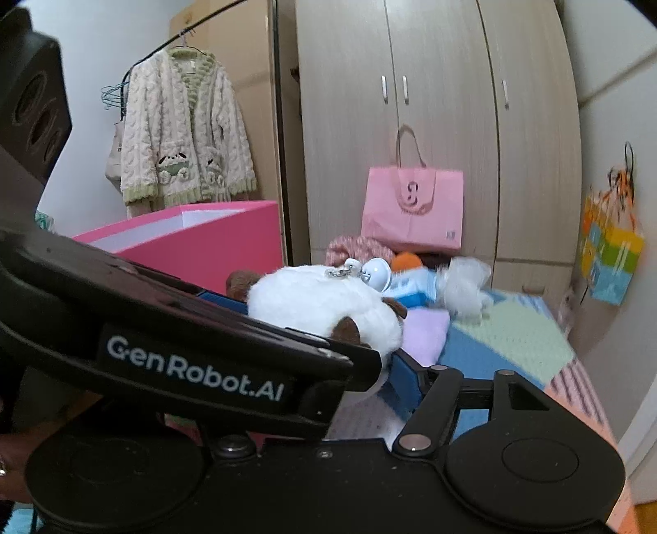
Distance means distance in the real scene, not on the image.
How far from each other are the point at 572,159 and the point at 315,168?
3.165ft

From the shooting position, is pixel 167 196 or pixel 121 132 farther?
pixel 121 132

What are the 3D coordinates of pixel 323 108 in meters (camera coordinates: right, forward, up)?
(0.001, 0.982, 0.643)

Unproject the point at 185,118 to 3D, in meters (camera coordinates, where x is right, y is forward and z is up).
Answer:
(-0.500, 0.907, 0.605)

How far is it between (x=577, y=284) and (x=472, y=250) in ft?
1.490

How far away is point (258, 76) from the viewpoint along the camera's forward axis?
3.586ft

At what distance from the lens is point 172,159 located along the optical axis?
90.3 cm

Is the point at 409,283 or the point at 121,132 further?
the point at 121,132

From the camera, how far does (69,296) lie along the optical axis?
0.117 feet

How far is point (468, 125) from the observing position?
33.31 inches

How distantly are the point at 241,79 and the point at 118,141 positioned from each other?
26.92 inches

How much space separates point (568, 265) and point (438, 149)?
0.655 metres

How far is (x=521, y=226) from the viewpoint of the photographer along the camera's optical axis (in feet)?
2.968

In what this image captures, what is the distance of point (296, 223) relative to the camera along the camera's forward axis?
1.271m

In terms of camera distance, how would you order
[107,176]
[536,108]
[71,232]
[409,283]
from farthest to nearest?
1. [107,176]
2. [71,232]
3. [536,108]
4. [409,283]

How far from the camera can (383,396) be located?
0.206 metres

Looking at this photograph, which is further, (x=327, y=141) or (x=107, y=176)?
(x=107, y=176)

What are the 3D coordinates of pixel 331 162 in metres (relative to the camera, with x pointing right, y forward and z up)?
(0.030, 1.047, 0.446)

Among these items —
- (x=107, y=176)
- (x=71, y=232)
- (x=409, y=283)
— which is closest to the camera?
(x=409, y=283)

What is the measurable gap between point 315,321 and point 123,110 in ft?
5.605

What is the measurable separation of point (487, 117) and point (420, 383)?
1066 millimetres

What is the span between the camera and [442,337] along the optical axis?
22.6cm

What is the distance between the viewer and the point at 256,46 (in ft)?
3.416
